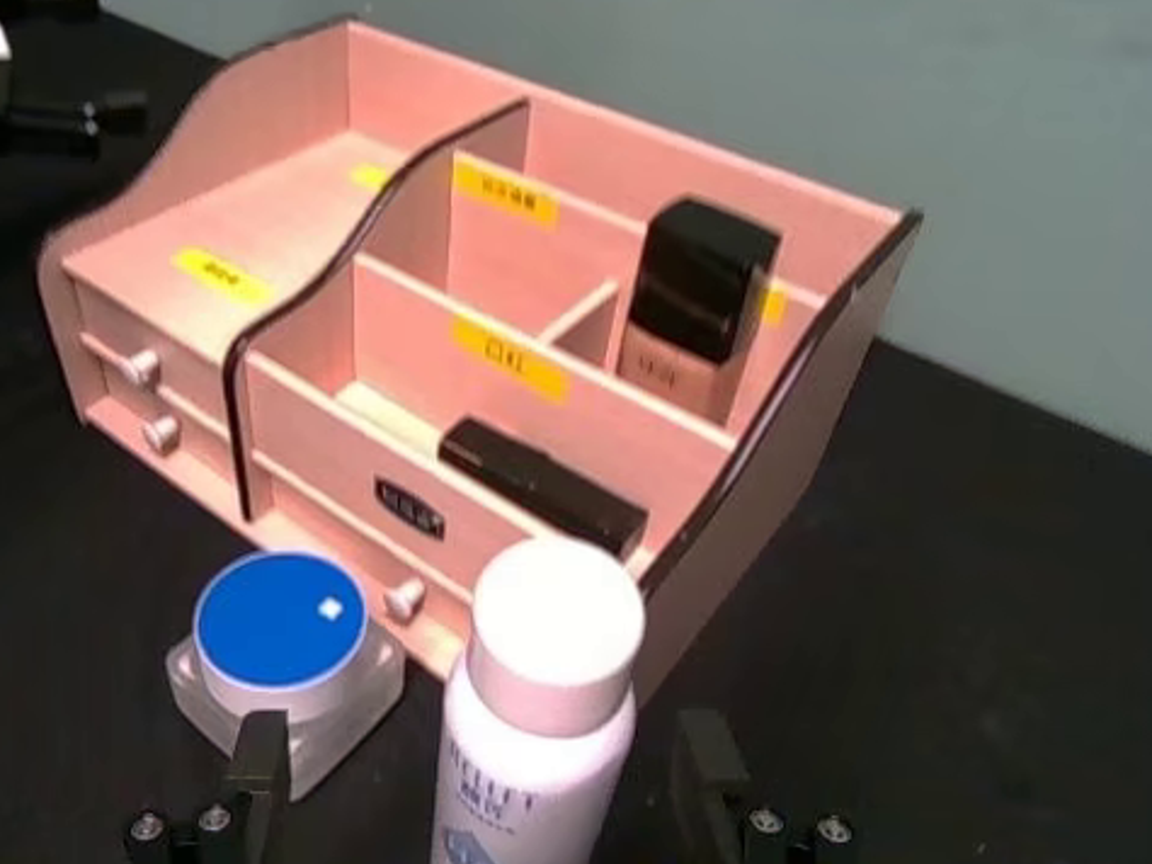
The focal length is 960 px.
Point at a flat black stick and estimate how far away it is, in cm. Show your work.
Location: (539, 484)
Edge pixels: (447, 432), (637, 540)
Size in the image = √((637 − 447)² + (540 − 432)²) = 219 px
True size ≈ 7.8 cm
Distance = focal length × true size / size in the image = 960 × 7.8 / 219 = 34.2 cm
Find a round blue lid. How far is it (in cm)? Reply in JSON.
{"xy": [282, 639], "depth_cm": 29.0}
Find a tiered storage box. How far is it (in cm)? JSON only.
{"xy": [275, 222], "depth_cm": 41.8}
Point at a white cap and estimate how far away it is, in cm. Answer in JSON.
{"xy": [559, 615], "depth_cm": 19.6}
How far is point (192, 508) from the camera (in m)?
0.40
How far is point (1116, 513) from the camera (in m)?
0.42
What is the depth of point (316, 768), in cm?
30.3
